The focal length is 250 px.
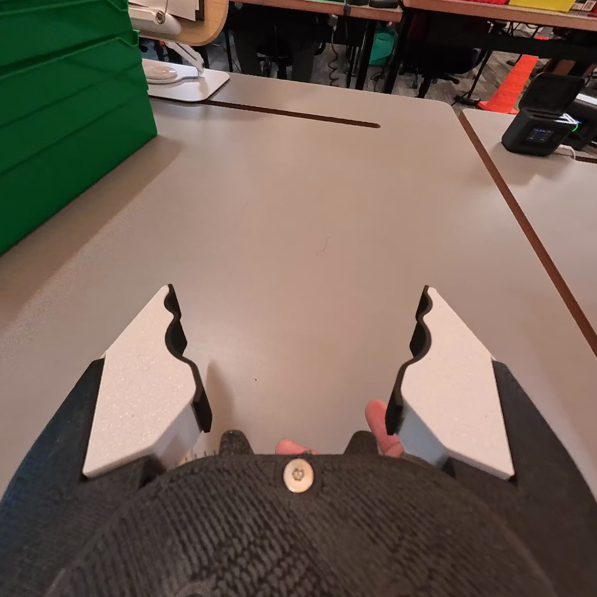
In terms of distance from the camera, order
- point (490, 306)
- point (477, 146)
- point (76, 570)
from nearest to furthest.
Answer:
point (76, 570)
point (490, 306)
point (477, 146)

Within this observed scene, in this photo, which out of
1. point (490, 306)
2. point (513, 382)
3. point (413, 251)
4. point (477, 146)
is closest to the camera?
point (513, 382)

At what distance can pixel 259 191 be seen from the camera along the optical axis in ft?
0.99

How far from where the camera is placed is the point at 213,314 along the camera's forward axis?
20.3 cm

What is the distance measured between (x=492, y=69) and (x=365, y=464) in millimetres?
5265

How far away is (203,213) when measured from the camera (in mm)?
272

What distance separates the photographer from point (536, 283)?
9.86 inches

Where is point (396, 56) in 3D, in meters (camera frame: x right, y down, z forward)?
(0.558, -1.383, 1.454)

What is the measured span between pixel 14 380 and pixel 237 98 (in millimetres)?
516

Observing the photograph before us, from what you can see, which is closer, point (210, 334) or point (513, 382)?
point (513, 382)

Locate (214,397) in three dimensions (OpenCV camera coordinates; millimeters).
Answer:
(-56, 66, 167)

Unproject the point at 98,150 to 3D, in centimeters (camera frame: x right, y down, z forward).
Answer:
(-22.3, -16.5, 28.2)

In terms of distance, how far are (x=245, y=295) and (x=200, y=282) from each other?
0.04m

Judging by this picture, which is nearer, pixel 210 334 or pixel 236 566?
pixel 236 566

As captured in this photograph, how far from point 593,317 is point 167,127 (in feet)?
1.83

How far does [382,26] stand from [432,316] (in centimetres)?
394.7

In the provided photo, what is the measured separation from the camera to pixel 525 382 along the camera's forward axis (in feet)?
0.62

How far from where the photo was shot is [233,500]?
4.6 cm

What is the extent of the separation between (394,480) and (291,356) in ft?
0.46

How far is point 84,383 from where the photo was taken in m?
0.07

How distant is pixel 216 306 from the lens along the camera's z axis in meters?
0.21

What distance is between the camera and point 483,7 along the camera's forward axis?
42.92 inches

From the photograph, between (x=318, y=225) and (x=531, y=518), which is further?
(x=318, y=225)
